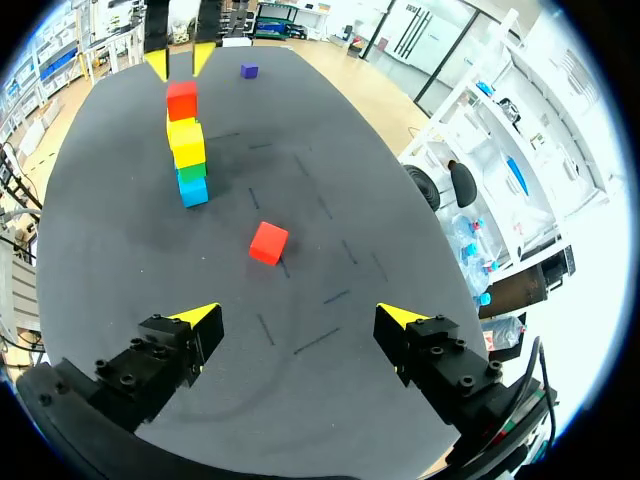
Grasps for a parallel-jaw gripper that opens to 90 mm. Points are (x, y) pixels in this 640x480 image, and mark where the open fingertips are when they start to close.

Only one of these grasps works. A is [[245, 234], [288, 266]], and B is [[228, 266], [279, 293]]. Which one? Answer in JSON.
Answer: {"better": "A", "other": "misses"}

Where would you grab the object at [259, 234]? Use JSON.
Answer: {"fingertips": [[245, 238], [289, 257]]}

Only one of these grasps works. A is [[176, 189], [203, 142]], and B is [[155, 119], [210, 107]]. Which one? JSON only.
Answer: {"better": "B", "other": "finger_hits_object"}

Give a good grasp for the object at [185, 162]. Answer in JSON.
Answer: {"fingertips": [[163, 152], [202, 100]]}

